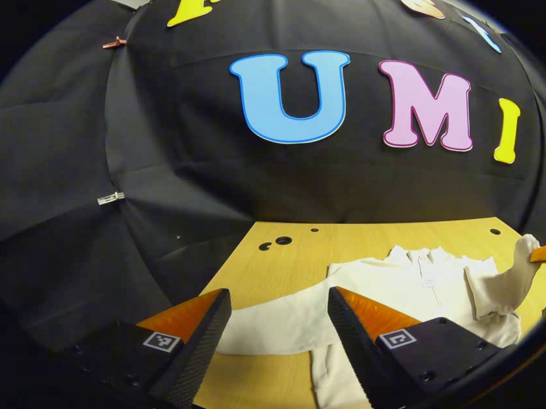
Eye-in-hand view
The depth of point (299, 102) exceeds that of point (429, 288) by 16 centimeters.
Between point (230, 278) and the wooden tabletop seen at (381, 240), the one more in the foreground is point (230, 278).
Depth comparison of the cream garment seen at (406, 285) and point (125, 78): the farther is point (125, 78).
